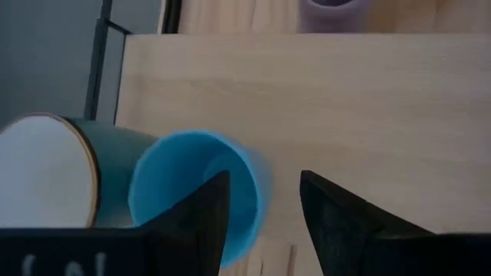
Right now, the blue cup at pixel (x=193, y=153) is 9.1 cm from the gripper tips.
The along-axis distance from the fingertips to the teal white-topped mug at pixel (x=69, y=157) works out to 3.3 cm.
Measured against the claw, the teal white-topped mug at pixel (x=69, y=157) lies left.
